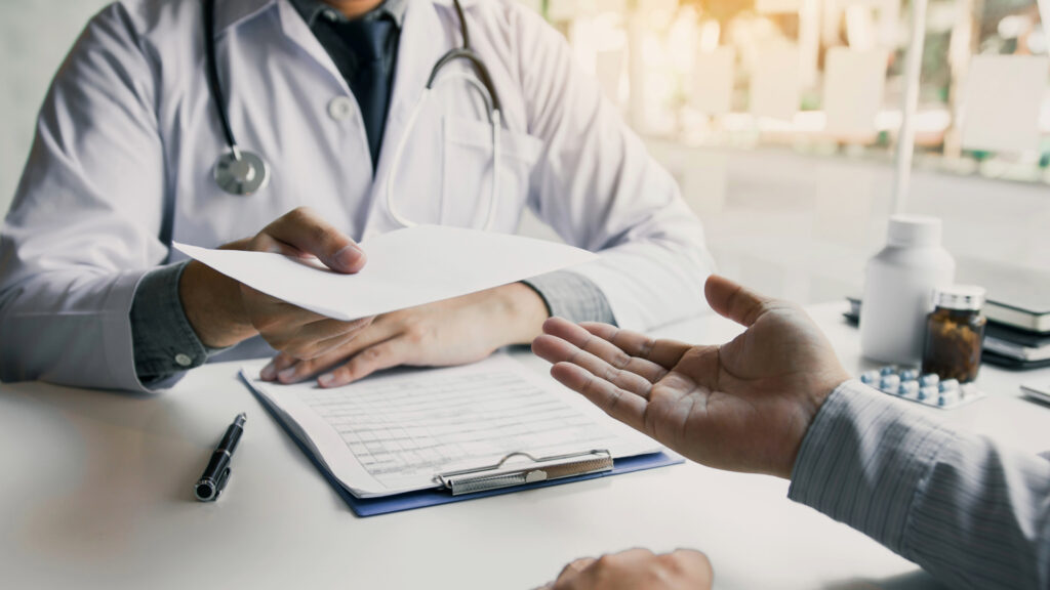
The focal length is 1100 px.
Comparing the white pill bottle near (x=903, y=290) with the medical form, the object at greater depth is the white pill bottle.
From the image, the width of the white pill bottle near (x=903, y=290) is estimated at 58 mm.
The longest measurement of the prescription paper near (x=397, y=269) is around 263 mm.
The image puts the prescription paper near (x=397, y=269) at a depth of 708 mm.
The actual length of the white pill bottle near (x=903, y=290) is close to 124 mm.
